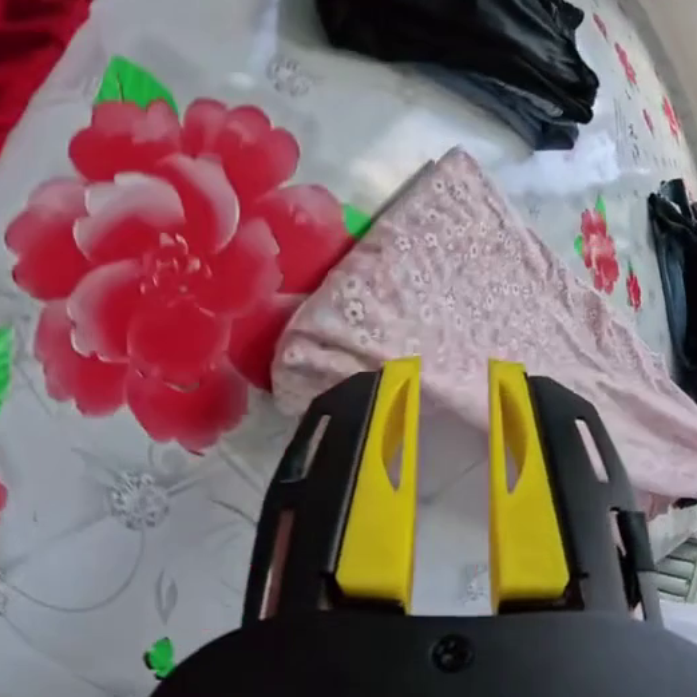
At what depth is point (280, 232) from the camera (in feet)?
0.712

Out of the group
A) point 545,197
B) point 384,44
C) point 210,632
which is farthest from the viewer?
point 545,197

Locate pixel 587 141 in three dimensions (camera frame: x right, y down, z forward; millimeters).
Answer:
(346, -332, 448)

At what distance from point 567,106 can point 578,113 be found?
0.020 metres

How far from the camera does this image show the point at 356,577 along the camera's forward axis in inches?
2.46

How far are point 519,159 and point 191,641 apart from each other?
1.607ft

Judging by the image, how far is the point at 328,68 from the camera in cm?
23.0

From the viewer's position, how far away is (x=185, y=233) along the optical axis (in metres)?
0.190

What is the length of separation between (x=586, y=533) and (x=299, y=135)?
0.250 metres

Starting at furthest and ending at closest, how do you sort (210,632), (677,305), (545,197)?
(677,305)
(545,197)
(210,632)

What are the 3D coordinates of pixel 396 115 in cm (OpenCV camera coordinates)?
(2.7, -18.0, 26.1)

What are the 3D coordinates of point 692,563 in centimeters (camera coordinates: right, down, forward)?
(169.6, 116.0, 117.3)

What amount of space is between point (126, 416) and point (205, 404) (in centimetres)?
4.2

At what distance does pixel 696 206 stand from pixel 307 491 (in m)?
1.477

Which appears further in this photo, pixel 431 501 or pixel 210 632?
pixel 431 501

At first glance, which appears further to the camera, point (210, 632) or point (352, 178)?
point (352, 178)

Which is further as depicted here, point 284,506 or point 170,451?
point 170,451

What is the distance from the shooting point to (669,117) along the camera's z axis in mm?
857

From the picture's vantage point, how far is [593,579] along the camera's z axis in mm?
49

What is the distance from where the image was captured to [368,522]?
7.2cm

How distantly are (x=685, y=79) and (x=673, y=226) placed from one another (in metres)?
1.139

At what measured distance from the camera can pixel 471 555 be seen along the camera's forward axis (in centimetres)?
27.9

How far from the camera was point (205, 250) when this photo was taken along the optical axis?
196mm
